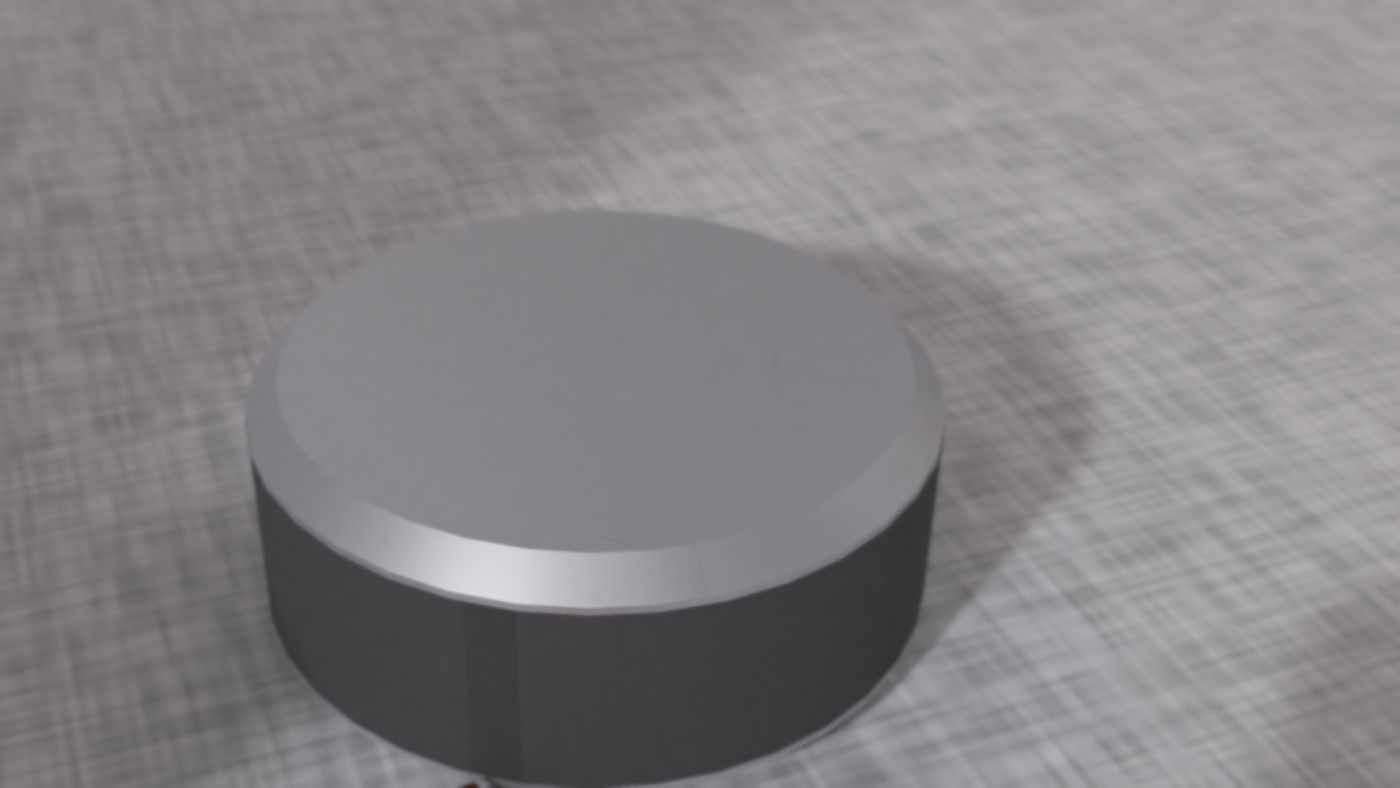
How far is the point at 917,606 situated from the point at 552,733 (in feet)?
0.169

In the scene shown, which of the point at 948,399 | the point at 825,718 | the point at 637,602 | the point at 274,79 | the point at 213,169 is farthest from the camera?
the point at 274,79

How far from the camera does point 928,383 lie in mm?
218

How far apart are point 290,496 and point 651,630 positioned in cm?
4.4

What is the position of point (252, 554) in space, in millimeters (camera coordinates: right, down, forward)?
(-60, 22, 239)

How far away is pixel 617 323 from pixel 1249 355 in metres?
0.119

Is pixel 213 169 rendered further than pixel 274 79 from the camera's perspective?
No

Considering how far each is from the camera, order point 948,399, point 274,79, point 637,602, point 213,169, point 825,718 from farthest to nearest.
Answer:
point 274,79, point 213,169, point 948,399, point 825,718, point 637,602

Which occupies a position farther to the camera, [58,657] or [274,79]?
[274,79]

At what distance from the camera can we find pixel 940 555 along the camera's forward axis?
243mm

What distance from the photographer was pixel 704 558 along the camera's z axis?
0.614 ft

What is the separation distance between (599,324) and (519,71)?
16.6 cm

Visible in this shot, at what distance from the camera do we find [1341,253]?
12.57 inches

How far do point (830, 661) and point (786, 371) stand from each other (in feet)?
0.118

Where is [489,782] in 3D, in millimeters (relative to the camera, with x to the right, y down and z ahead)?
(-24, 44, 200)

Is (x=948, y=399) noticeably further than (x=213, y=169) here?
No

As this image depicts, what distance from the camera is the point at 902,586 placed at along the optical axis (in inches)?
8.25

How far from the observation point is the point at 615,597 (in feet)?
0.606

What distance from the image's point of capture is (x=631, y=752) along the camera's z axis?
196mm

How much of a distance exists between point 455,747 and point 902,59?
0.760 feet

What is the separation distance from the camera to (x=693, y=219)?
0.248 metres

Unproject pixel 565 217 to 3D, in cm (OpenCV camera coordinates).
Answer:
(-1.9, -2.4, 24.7)

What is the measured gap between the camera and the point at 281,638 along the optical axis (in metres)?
0.216
